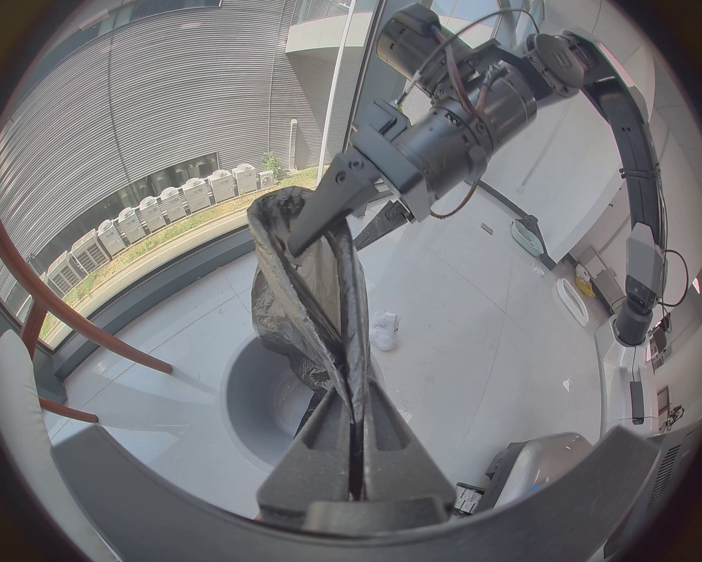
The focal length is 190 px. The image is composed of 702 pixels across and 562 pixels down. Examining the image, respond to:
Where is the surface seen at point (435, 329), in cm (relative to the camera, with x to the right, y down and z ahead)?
(29.6, 16.9, 61.7)

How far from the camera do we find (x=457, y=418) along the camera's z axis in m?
0.436

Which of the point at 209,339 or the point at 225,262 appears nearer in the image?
the point at 209,339

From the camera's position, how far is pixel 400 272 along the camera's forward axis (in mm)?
752

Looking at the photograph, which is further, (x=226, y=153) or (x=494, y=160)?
(x=494, y=160)

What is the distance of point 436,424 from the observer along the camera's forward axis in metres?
0.421

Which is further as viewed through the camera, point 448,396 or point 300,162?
point 300,162

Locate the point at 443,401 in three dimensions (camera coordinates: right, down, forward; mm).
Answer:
(272, 353, 464)

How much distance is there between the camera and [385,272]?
73.6 centimetres

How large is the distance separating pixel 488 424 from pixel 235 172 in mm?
1143

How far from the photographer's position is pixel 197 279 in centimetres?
52.6

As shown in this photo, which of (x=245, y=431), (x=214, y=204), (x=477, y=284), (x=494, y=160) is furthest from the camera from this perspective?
(x=494, y=160)

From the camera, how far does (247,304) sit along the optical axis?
0.527 meters

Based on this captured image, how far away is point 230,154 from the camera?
45.1 cm

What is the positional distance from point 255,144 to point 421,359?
85.7cm

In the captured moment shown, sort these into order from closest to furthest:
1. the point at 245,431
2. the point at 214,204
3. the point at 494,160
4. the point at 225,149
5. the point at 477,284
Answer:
the point at 245,431, the point at 225,149, the point at 214,204, the point at 477,284, the point at 494,160

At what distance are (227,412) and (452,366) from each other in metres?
0.612

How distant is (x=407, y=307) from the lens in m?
0.650

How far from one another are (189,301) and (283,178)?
550mm

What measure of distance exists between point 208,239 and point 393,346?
28.09 inches

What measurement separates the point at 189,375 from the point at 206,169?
1.884ft

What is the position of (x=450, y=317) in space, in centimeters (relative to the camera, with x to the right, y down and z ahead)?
(38.0, 13.9, 66.3)

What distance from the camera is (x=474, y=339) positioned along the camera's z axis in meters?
0.622
